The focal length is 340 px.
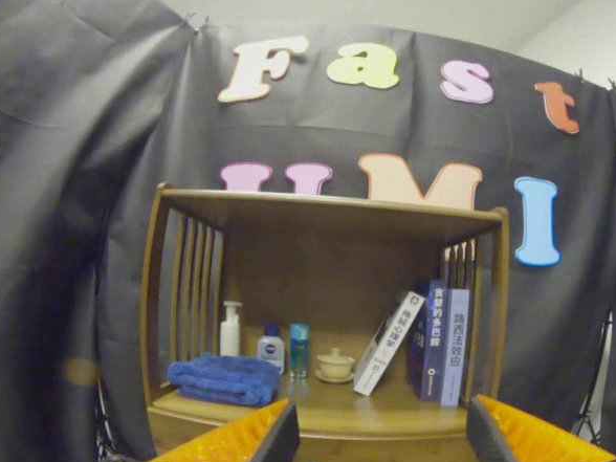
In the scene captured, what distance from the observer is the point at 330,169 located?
0.925 meters

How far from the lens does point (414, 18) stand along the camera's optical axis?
4.731 ft

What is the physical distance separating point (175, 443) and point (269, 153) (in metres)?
0.831

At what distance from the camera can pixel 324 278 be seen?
819mm

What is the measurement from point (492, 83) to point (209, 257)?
3.694ft

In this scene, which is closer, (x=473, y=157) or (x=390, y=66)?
(x=473, y=157)

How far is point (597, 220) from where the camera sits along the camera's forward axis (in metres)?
0.812

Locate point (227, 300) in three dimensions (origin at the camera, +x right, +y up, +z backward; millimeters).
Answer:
(-204, -188, -823)

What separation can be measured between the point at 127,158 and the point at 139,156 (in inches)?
1.64

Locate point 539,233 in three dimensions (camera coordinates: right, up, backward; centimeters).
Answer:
(66.5, 1.2, -83.8)

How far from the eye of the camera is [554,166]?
0.898m

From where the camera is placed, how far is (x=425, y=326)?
58.1 cm

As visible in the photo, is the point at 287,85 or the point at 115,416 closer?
the point at 115,416

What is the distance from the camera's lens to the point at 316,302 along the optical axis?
80.7 cm

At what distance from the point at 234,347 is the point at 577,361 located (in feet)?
3.399

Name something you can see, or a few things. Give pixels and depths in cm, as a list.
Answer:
- worktop (390, 415): 47.6 cm
- pump bottle (228, 330): 71.9 cm
- folded blue towel (225, 377): 50.7 cm
- little lidded pot (334, 365): 66.0 cm

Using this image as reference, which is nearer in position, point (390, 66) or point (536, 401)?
point (536, 401)

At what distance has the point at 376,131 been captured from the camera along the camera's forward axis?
951mm
